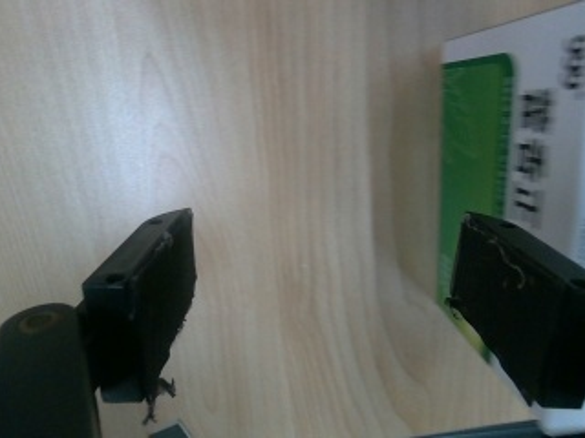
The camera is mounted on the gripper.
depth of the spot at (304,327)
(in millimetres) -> About 228mm.
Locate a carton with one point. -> (538,137)
